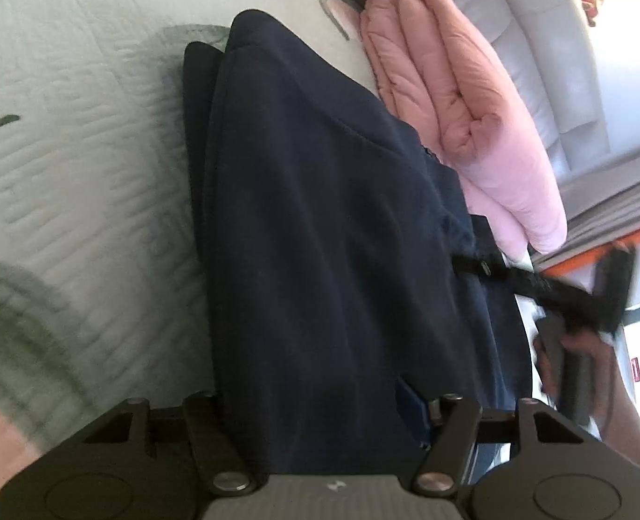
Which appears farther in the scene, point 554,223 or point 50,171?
point 554,223

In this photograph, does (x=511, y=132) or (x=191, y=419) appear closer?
(x=191, y=419)

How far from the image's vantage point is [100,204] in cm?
12.0

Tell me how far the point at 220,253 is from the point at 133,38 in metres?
0.16

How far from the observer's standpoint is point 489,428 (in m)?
0.08

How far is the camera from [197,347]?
5.25 inches

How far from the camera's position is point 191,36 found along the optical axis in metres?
0.20

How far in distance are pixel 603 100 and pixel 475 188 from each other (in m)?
1.05

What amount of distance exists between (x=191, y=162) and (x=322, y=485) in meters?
0.15

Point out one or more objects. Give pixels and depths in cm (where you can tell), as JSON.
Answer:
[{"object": "green floral bedspread", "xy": [80, 142], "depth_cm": 12.0}, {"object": "folded navy garment", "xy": [337, 225]}]

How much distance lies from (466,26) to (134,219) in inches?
23.31

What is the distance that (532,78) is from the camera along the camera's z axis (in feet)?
2.74

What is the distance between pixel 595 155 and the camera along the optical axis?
3.843 ft

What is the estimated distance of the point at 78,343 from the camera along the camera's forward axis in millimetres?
97

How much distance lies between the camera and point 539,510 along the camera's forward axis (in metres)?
0.04

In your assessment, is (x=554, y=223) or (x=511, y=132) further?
(x=554, y=223)

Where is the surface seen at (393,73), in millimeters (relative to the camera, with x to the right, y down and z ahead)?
(111, -294, 480)

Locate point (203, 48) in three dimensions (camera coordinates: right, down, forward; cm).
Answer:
(-7.1, -13.1, 17.5)
